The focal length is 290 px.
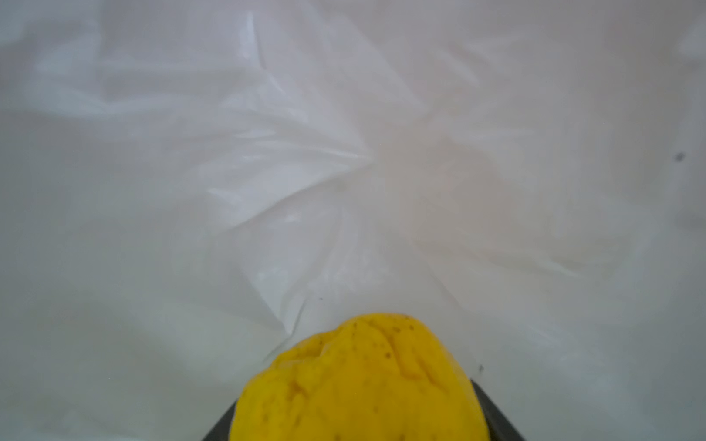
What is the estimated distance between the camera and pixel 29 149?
19.9cm

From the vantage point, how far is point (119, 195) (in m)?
0.192

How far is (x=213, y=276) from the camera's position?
17.5 cm

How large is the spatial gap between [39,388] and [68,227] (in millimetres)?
82

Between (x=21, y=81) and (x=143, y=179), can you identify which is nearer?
(x=143, y=179)

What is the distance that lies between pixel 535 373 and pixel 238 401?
0.177 meters

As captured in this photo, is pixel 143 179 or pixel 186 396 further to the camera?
pixel 143 179

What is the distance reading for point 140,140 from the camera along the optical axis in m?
0.213

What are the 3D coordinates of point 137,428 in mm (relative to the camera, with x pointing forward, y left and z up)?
(137, 101, -91)

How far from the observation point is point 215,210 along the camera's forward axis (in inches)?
7.63

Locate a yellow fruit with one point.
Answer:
(360, 384)

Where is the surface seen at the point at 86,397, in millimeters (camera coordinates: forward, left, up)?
(140, 127, -79)

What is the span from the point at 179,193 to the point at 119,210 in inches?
1.34

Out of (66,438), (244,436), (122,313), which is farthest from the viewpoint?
(122,313)

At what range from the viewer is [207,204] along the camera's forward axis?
0.641 feet

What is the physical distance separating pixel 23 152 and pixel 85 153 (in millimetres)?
34

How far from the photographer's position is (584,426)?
6.38 inches

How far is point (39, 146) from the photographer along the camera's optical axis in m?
0.201
